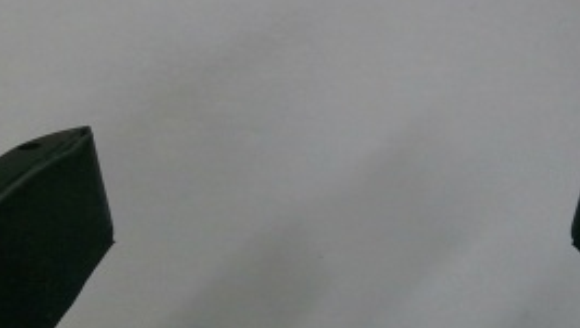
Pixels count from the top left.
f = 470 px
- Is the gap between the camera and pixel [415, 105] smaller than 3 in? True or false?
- False
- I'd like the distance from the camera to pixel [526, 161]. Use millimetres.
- 166 mm
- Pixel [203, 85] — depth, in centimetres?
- 17.7 cm
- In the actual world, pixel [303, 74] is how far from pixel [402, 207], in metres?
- 0.062 m
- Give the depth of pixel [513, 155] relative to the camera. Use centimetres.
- 16.7 cm
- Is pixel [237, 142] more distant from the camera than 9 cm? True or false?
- True
